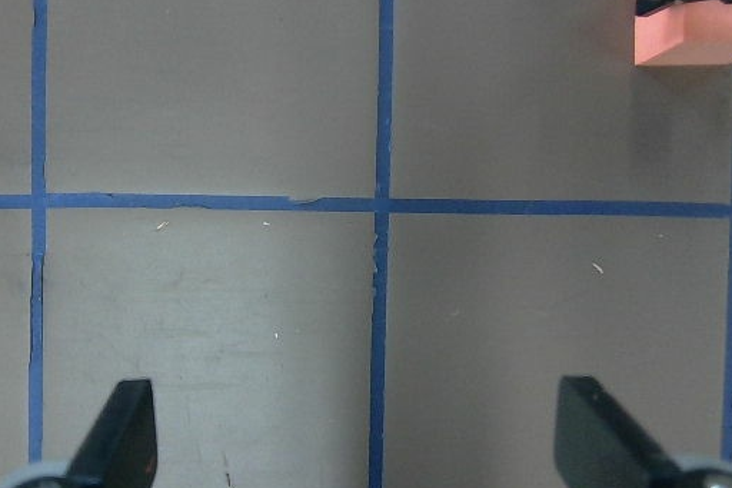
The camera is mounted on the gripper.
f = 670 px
end effector lateral offset to the orange block	right: 21.0 cm
Gripper-view vertical move to the orange block	up
forward distance from the gripper tips along the gripper's pointing direction to the orange block	26.0 cm
